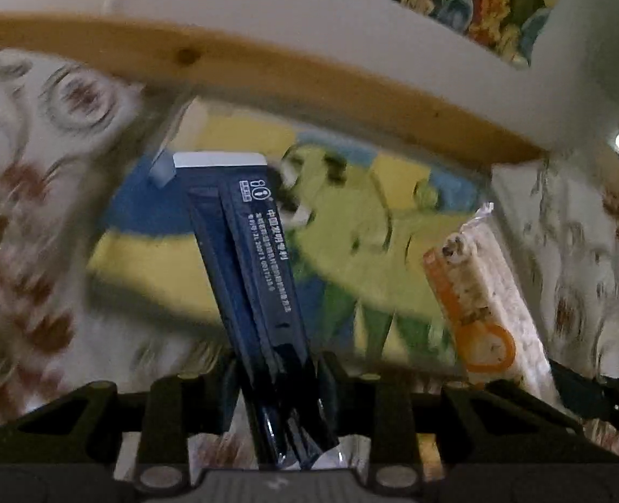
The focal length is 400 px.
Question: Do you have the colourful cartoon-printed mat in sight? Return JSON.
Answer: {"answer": true}

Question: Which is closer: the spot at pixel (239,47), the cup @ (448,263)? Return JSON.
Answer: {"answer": null}

